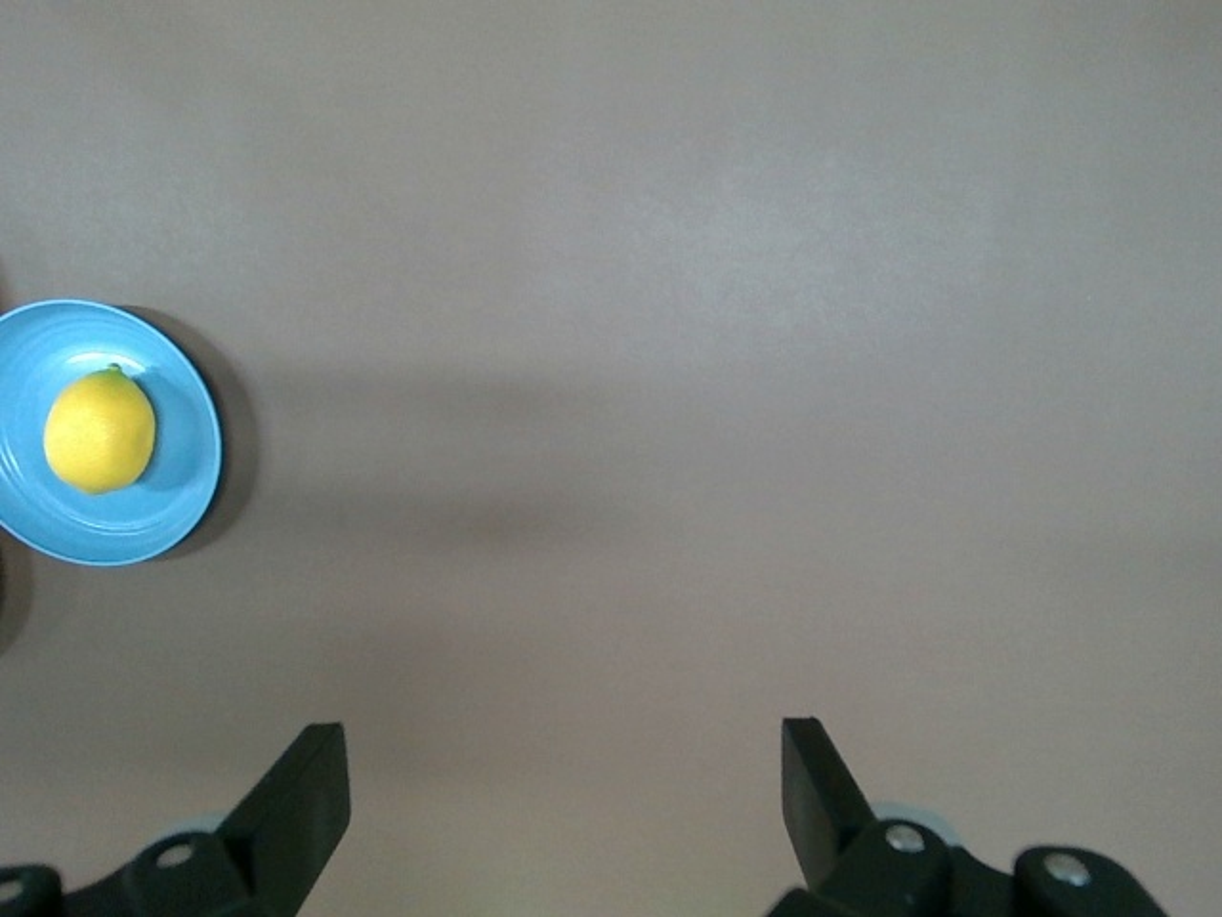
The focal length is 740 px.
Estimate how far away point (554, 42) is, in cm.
50.0
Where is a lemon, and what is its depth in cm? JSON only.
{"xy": [100, 430], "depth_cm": 51.0}
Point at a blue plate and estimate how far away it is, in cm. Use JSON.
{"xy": [62, 339], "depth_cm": 54.5}
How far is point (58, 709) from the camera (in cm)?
61.5
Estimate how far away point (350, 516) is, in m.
0.57
